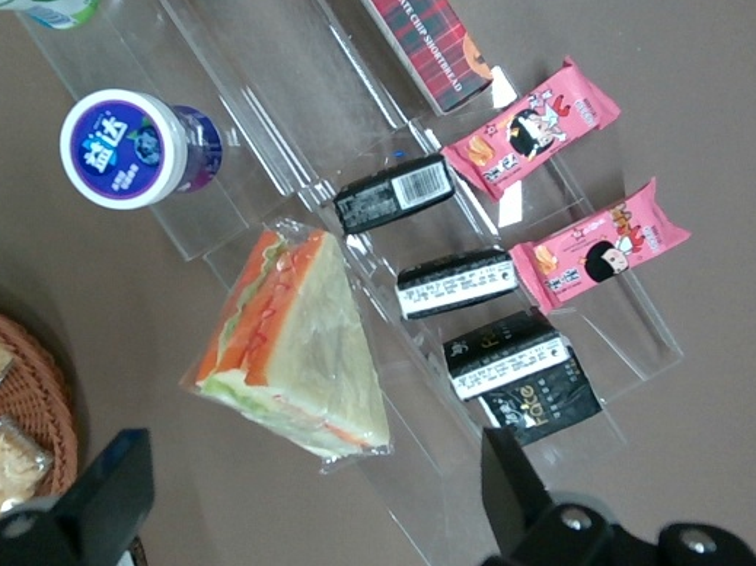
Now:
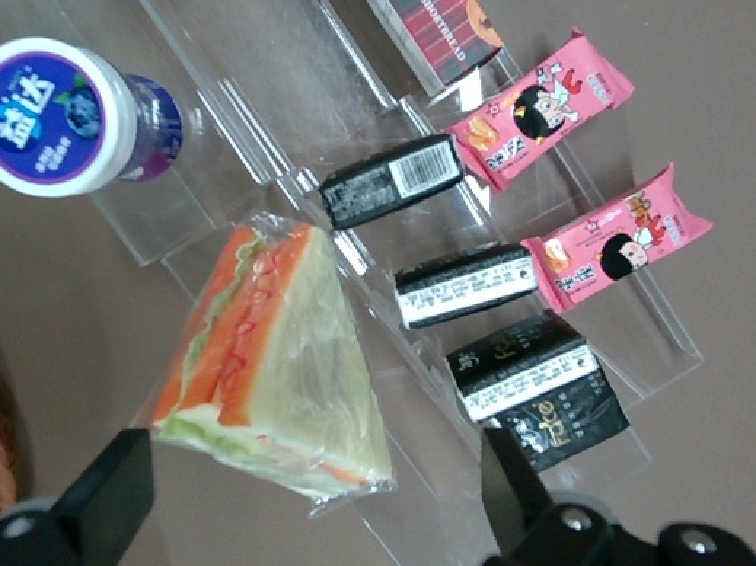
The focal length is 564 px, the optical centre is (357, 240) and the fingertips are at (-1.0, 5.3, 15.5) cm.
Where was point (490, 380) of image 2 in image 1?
[475, 365]
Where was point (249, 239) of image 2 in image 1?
[274, 242]
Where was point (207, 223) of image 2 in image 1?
[242, 225]
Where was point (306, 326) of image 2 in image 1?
[316, 314]
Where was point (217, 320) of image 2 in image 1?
[246, 307]
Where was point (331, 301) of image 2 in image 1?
[338, 295]
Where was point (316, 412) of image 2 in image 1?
[321, 381]
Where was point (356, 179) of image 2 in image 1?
[364, 193]
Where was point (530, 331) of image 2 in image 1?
[514, 324]
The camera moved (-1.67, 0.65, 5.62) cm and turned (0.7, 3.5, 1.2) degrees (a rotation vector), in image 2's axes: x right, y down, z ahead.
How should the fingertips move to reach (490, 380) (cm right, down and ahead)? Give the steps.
In image 1: (475, 365)
Lens distortion: small
Without the rotation = (475, 365) rotated by (-0.7, -3.5, -1.2) degrees = (442, 369)
Parallax in x = 442 − 490 = -48 px
Pixels from centre = 442 − 357 = 85 px
Depth = (focal length × move right − pixels from centre × move ahead) ÷ parallax = (564 × (-1.67) − 85 × 5.62) ÷ (-48) = (-941.88 − 477.7) ÷ (-48) = -1419.58 ÷ (-48) = 29.6 cm
Right of the camera = (x − centre x) × depth ÷ focal length = (490 − 357) × 29.6 ÷ 564 = 7.0 cm
Down from the camera = (y − centre y) × depth ÷ focal length = (380 − 240) × 29.6 ÷ 564 = 7.3 cm
From the fingertips = (right, down, depth) − fingertips = (7.0, 7.3, 29.6) − (-1.0, 5.3, 15.5) = (8.0, 2.0, 14.1) cm
Between the fingers? no
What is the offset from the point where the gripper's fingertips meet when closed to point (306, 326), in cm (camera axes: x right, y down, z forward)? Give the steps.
In image 1: (316, 314)
Lens distortion: small
Without the rotation = (316, 314) rotated by (-0.7, -3.5, -1.2) degrees = (283, 323)
Parallax in x = 283 − 306 = -23 px
Pixels from centre = 283 − 357 = -74 px
Depth = (focal length × move right − pixels from centre × move ahead) ÷ parallax = (564 × (-1.67) − (-74) × 5.62) ÷ (-23) = (-941.88 − (-415.88)) ÷ (-23) = -526 ÷ (-23) = 22.9 cm
Right of the camera = (x − centre x) × depth ÷ focal length = (306 − 357) × 22.9 ÷ 564 = -2.1 cm
Down from the camera = (y − centre y) × depth ÷ focal length = (326 − 240) × 22.9 ÷ 564 = 3.5 cm
From the fingertips = (right, down, depth) − fingertips = (-2.1, 3.5, 22.9) − (-1.0, 5.3, 15.5) = (-1.1, -1.8, 7.4) cm
Between the fingers? no
